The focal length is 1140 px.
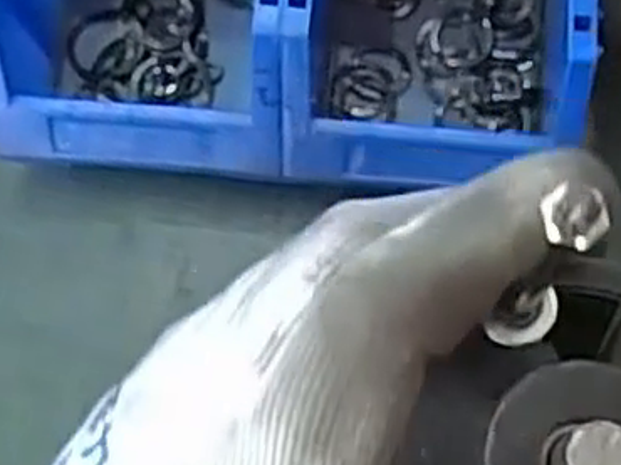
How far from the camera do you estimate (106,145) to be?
428mm

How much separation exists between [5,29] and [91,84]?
57mm

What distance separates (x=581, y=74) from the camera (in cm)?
38.1

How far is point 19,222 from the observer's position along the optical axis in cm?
46.9

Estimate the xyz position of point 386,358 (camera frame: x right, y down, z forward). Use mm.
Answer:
(12, 19, 172)

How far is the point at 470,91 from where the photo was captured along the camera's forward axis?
1.479 feet

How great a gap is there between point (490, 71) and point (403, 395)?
0.977 ft

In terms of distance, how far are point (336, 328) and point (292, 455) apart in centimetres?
2.0

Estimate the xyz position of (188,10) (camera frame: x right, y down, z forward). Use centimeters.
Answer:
(-4.9, -9.0, 47.1)

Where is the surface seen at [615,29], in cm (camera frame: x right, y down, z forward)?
(12.3, -8.2, 45.1)

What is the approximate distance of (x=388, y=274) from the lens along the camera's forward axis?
171 mm

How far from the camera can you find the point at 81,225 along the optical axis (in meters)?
0.468

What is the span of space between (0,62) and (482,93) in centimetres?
18.0

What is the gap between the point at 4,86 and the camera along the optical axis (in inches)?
16.31

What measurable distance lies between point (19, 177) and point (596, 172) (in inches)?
12.76

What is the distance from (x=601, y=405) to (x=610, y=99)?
29.0 cm

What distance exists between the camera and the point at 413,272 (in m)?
0.172

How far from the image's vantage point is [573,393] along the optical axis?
183mm
